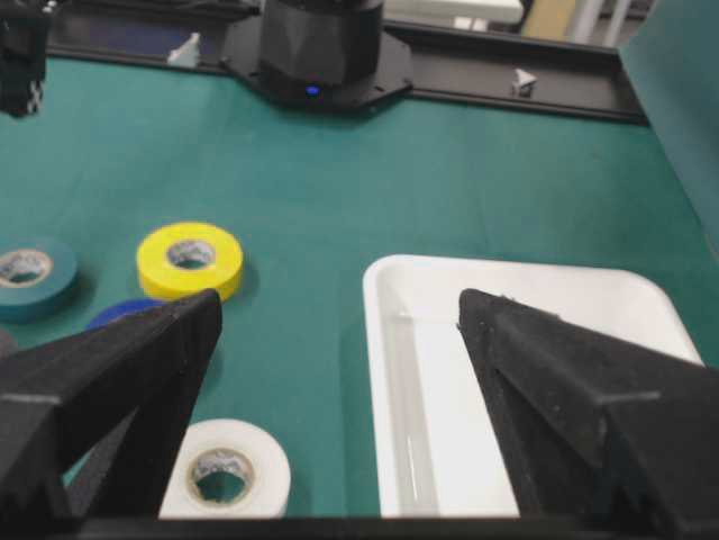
- From this vantage point, how far off is the yellow roll at pixel [189, 259] (centimetres)?
- 52.9 centimetres
- Identify the one closer to the camera: point [266, 102] or point [522, 420].
- Point [522, 420]
- How far is the yellow roll at pixel [189, 259] to point [625, 260] (centimetres)?
- 35.0 centimetres
- How far back is point [289, 206] relative to point [427, 338], as seen by the camera (centimetres)?
- 9.6 centimetres
